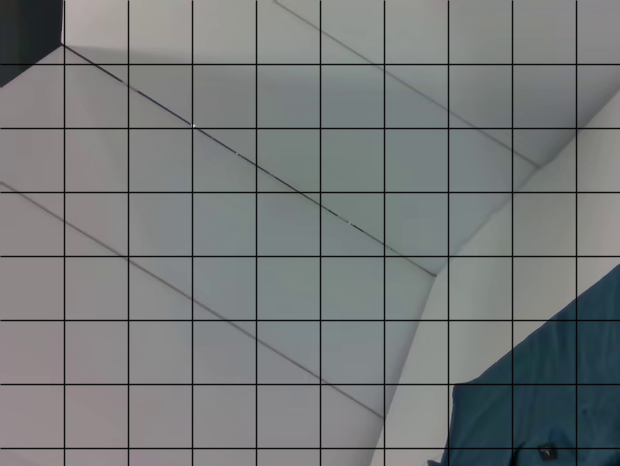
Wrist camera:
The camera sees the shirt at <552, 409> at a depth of 609 millimeters.
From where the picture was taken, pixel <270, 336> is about 1200 millimeters away.
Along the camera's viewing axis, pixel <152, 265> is 1180 millimeters out.
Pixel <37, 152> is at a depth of 1208 millimeters.
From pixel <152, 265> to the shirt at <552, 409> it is 816 millimeters.
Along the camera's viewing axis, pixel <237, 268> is 1252 millimeters out.
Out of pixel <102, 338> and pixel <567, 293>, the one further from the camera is pixel <102, 338>.
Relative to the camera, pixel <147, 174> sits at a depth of 1288 millimeters.
